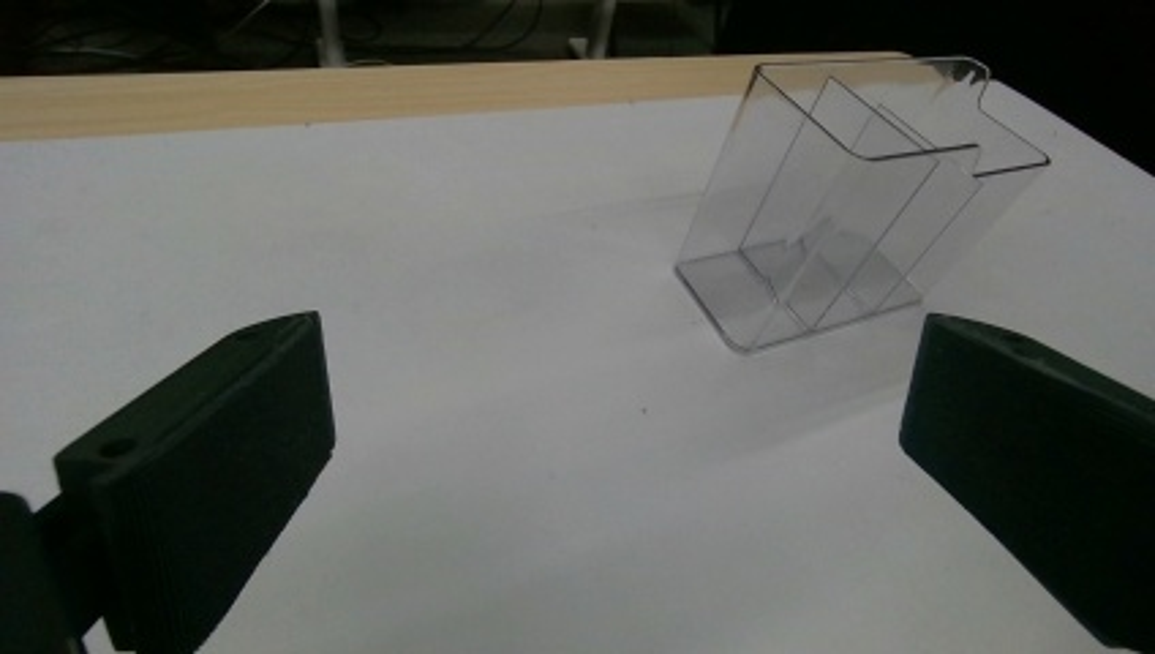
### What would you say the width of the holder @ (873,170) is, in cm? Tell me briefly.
For the holder @ (873,170), the width is 16.0 cm.

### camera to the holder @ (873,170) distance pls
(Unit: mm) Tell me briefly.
Along the camera's viewing axis, the holder @ (873,170) is 191 mm out.

